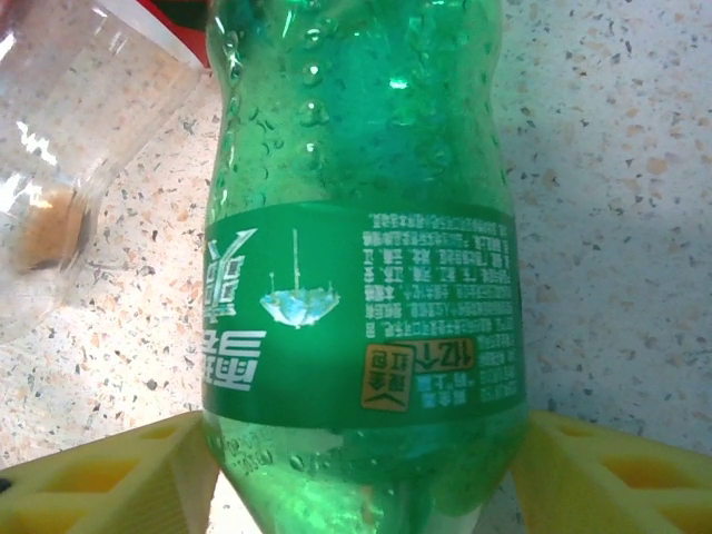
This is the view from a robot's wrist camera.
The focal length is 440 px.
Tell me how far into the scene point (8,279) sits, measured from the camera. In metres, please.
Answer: 0.159 metres
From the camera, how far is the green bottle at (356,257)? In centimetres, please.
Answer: 7.0 centimetres
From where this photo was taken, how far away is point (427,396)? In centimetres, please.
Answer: 6.9 centimetres
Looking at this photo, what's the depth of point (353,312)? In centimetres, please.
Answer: 6.9 centimetres
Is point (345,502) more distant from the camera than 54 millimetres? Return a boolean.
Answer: true
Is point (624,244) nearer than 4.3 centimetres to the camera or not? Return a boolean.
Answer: false
